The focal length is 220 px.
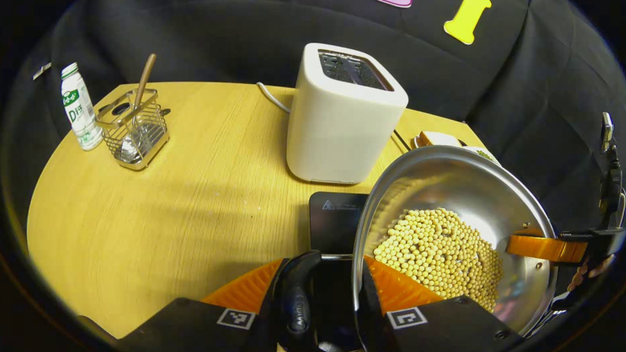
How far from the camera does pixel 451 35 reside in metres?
0.445

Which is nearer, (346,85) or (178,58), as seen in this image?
(346,85)

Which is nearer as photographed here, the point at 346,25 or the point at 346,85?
the point at 346,85

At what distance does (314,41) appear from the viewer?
479mm

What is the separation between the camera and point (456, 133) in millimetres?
525

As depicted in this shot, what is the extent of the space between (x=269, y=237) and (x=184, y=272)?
11.6cm

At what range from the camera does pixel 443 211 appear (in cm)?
21.3

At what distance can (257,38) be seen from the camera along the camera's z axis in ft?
1.478

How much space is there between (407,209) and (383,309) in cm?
15.5

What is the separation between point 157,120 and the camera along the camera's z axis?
0.262 m

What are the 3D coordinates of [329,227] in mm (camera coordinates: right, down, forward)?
(16, 60, 213)

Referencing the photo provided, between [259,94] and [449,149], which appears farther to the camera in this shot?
[259,94]

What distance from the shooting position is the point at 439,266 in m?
0.169

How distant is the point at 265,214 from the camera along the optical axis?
0.261m

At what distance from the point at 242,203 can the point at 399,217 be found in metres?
0.191

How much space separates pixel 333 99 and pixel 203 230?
22.4cm

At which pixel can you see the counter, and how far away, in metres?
(162, 213), 0.224 metres

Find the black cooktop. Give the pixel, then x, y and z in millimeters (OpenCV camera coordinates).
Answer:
(335, 216), at (24, 49, 224)

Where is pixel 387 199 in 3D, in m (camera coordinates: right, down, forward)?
(0.068, 0.024, 0.185)
